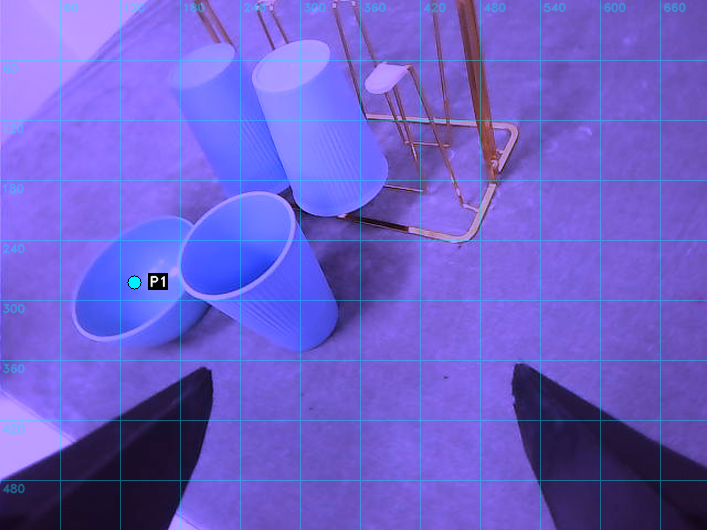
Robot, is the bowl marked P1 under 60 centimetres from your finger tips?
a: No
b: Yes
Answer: b
